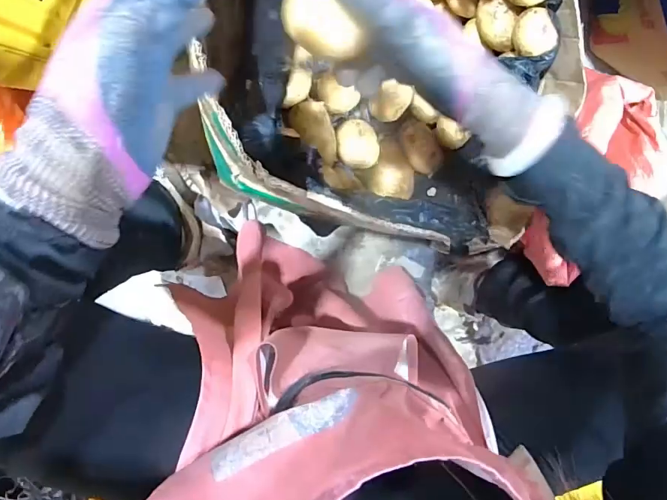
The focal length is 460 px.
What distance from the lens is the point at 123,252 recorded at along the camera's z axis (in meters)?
0.441

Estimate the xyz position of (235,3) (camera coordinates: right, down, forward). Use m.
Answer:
(-0.116, -0.324, 0.532)

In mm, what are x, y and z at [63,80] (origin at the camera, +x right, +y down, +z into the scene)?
(-96, -65, 141)

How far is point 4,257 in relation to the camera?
0.460 feet

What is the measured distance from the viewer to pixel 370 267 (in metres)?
0.759

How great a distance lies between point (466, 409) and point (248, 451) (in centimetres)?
26.4

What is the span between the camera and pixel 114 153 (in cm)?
15.4

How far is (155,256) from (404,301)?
0.336 m

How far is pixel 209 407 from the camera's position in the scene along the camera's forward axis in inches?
14.22

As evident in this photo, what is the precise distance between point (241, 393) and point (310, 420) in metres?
0.128

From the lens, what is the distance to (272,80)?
52.4 cm

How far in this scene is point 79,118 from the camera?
14.0cm

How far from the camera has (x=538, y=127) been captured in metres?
0.274

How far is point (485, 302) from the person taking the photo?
2.324ft

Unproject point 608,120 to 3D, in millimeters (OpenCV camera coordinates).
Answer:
(364, -170, 508)
